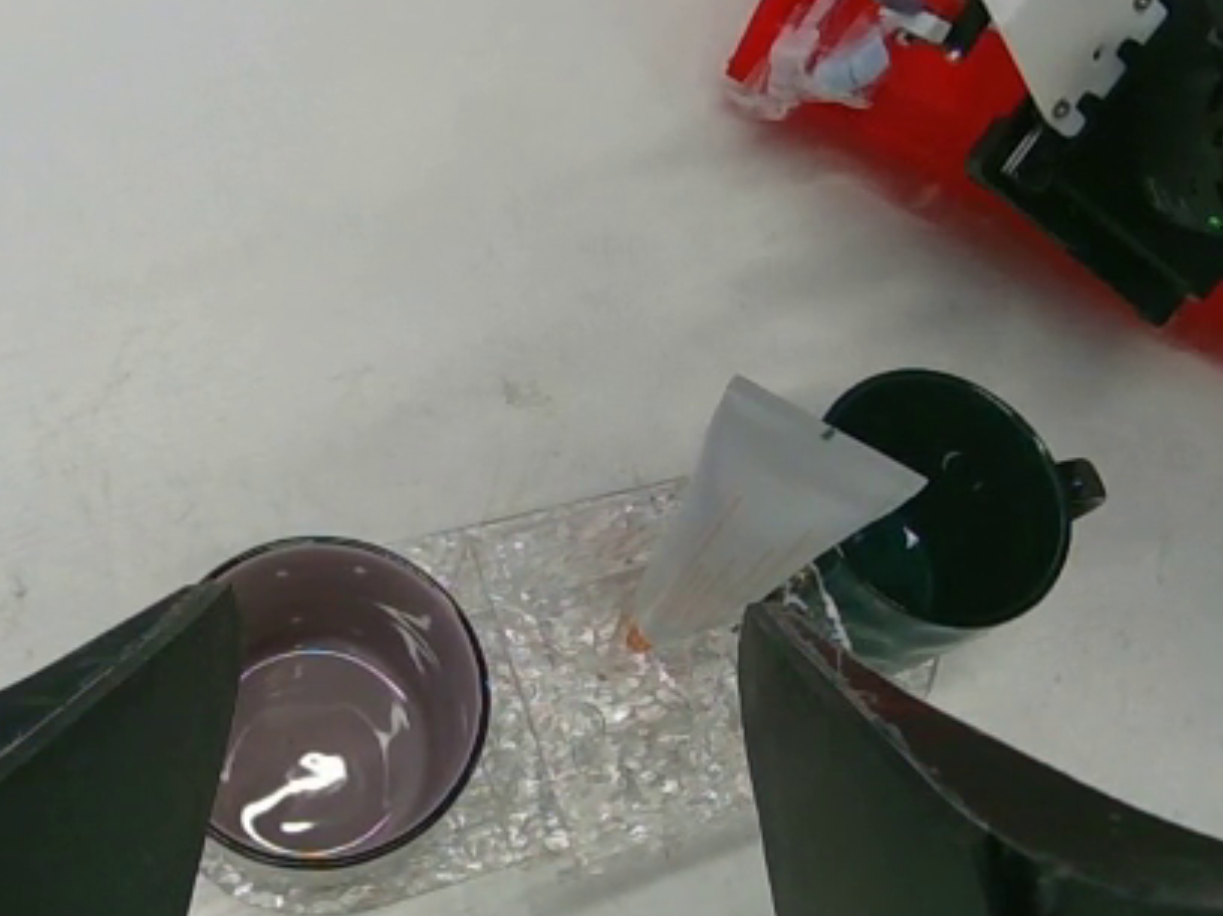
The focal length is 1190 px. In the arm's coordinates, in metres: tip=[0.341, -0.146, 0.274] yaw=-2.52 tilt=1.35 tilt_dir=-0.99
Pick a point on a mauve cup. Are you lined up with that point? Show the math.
Mauve cup: at (359, 727)
Where the gripper would land if lowered straight down: (378, 843)
Gap right in the picture: about -0.003 m
Gap up in the picture: about 0.049 m
Picture right, in the arm's axes = (cos(yaw), sin(yaw)) = (cos(-2.52), sin(-2.52)) = (-0.813, -0.582)
Picture up, in the arm's axes = (-sin(yaw), cos(yaw)) = (0.582, -0.813)
Move = gap right * picture right + gap up * picture up = -0.003 * (-0.813, -0.582) + 0.049 * (0.582, -0.813) = (0.031, -0.038) m
Target = tip + move = (0.341, -0.146) + (0.031, -0.038) = (0.372, -0.184) m
Distance to move = sqrt(0.031^2 + (-0.038)^2) = 0.049 m
Lined up (within 0.02 m)? 0.049 >= 0.02, so no
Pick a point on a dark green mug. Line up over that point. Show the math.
Dark green mug: at (974, 549)
Where the gripper would land if lowered straight down: (378, 843)
Gap right in the picture: about 0.205 m
Gap up in the picture: about 0.116 m
Picture right, in the arm's axes = (cos(yaw), sin(yaw)) = (cos(-2.52), sin(-2.52)) = (-0.813, -0.582)
Picture up, in the arm's axes = (-sin(yaw), cos(yaw)) = (0.582, -0.813)
Move = gap right * picture right + gap up * picture up = 0.205 * (-0.813, -0.582) + 0.116 * (0.582, -0.813) = (-0.099, -0.214) m
Target = tip + move = (0.341, -0.146) + (-0.099, -0.214) = (0.242, -0.360) m
Distance to move = sqrt((-0.099)^2 + (-0.214)^2) = 0.236 m
Already lined up (within 0.02 m)? 0.236 >= 0.02, so no
